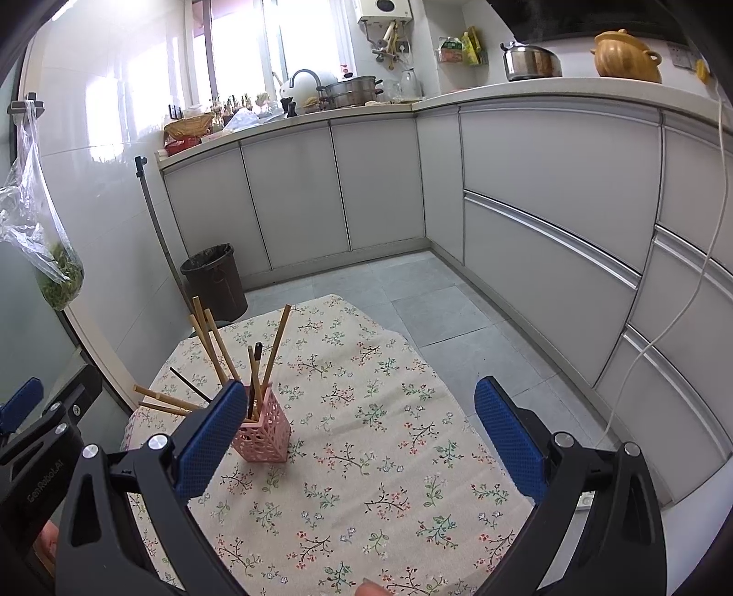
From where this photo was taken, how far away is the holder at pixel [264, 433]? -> About 31.5 cm.
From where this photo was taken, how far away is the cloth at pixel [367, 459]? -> About 34.9 cm.
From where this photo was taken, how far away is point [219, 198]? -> About 111.6 cm.
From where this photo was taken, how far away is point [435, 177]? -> About 114.5 cm.
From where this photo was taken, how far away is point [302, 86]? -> About 117.3 cm.
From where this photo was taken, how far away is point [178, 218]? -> About 110.4 cm.
